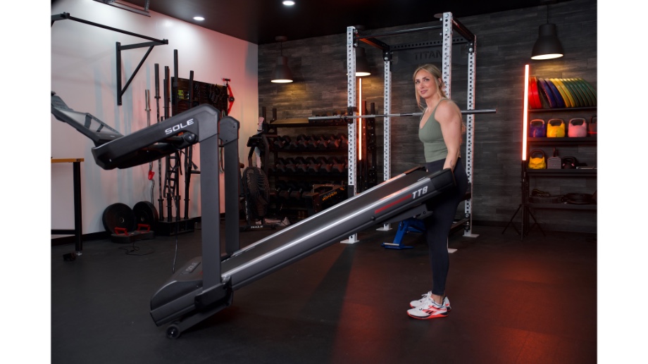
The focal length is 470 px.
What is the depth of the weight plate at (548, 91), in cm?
569.1
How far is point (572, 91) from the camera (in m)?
5.605
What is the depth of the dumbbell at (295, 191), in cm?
733.4
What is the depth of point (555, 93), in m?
5.664
